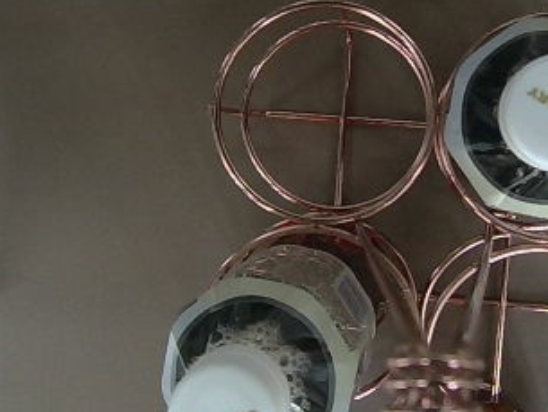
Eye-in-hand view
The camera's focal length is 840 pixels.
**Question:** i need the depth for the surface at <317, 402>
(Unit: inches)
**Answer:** 10.1

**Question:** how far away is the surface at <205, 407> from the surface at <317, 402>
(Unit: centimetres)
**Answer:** 4.3

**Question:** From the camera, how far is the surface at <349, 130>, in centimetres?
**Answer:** 43.0

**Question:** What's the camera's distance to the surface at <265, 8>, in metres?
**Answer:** 0.432

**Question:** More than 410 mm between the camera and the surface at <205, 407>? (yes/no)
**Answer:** No

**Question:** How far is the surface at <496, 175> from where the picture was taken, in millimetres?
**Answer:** 245

